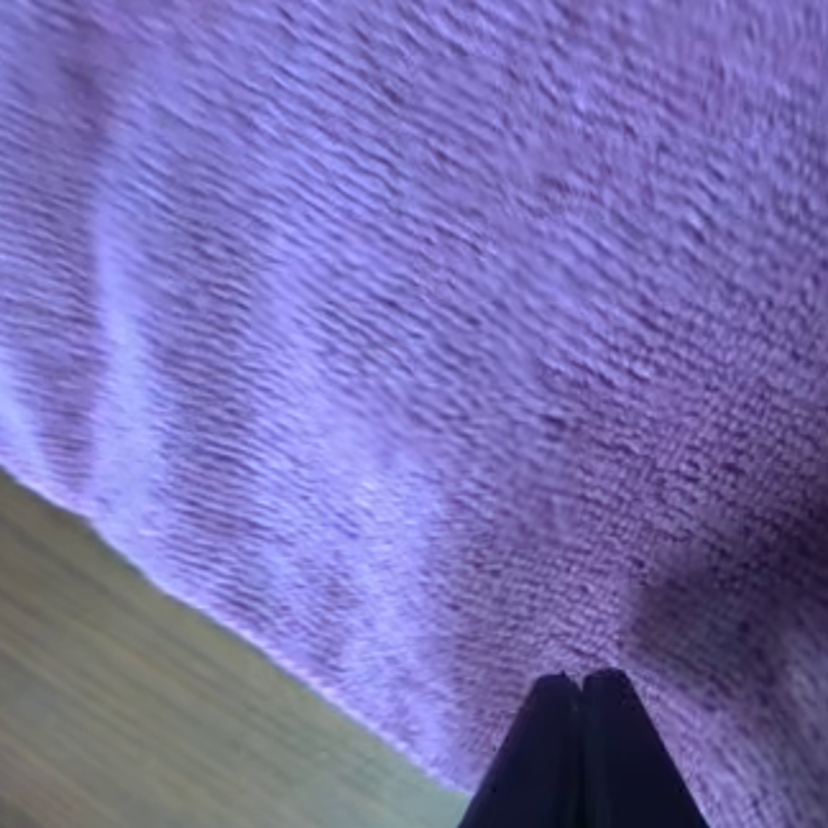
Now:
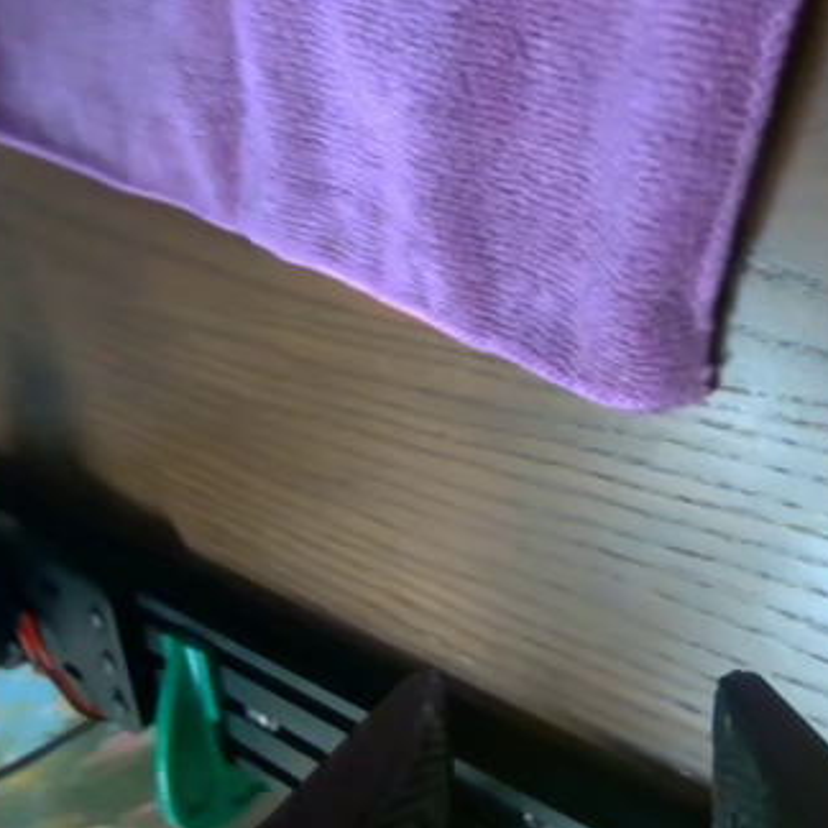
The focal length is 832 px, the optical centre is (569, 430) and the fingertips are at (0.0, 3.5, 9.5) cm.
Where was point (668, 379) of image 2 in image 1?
out of view
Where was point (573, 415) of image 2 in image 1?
out of view
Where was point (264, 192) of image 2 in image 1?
[139, 505]
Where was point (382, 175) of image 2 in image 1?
[353, 547]
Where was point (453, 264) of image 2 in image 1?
[472, 723]
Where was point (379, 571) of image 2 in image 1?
out of view
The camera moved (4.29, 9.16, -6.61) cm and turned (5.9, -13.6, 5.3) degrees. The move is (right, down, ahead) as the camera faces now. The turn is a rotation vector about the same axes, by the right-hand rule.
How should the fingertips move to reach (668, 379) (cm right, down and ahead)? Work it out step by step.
In image 1: out of view, so can't triangulate
Estimated depth ≈ 15.7 cm
Right of the camera = (x - centre x) * depth / focal length = (668 - 569) * 15.7 / 832 = 1.9 cm
Down from the camera = (y - centre y) * depth / focal length = (379 - 430) * 15.7 / 832 = -1.0 cm
Offset = (right, down, depth) - fingertips = (1.9, -1.0, 15.7) - (0.0, 3.5, 9.5) = (1.9, -4.5, 6.2) cm
Between the fingers? no
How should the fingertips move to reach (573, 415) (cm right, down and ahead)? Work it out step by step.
In image 1: out of view, so can't triangulate
Estimated depth ≈ 18.5 cm
Right of the camera = (x - centre x) * depth / focal length = (573 - 569) * 18.5 / 832 = 0.1 cm
Down from the camera = (y - centre y) * depth / focal length = (415 - 430) * 18.5 / 832 = -0.3 cm
Offset = (right, down, depth) - fingertips = (0.1, -0.3, 18.5) - (0.0, 3.5, 9.5) = (0.1, -3.8, 9.0) cm
Between the fingers? no
